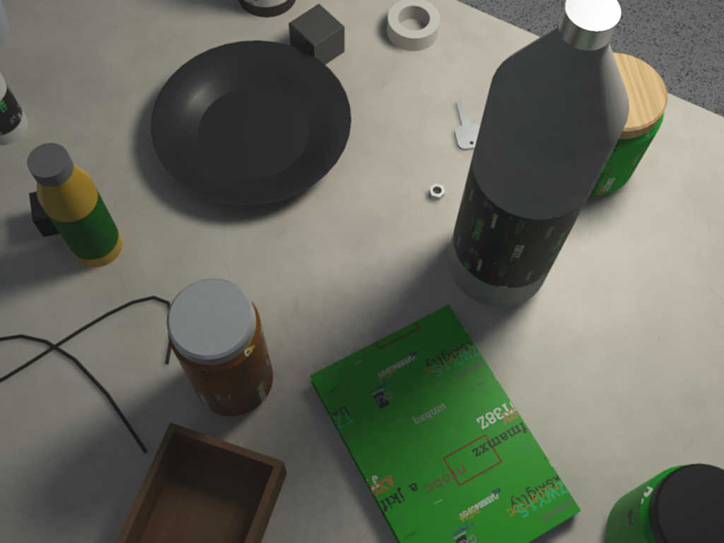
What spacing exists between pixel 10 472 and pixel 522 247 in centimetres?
43.0

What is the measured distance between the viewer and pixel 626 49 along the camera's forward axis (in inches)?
66.88

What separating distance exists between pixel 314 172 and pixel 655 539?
0.408m

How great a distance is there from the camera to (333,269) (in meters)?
0.724

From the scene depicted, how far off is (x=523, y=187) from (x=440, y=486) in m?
0.240

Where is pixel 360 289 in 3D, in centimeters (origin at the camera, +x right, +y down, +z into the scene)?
(-0.1, 1.6, 71.7)

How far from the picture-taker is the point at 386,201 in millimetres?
755

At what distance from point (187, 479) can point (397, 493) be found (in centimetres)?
16.3

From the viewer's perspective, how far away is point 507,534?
0.616m

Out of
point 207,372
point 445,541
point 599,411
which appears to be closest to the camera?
point 207,372

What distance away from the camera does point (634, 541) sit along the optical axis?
568 millimetres

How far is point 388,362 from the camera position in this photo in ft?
2.206

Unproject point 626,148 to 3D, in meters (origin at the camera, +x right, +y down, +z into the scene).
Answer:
(0.219, -0.102, 0.686)

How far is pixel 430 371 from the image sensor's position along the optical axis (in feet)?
2.197

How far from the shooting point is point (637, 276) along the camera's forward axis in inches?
28.62

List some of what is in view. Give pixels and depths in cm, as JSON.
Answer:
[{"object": "bottle", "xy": [538, 155], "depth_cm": 50.5}, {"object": "book", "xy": [441, 439], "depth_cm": 64.6}]

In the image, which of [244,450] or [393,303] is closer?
[244,450]

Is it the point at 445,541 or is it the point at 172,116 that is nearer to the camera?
the point at 445,541
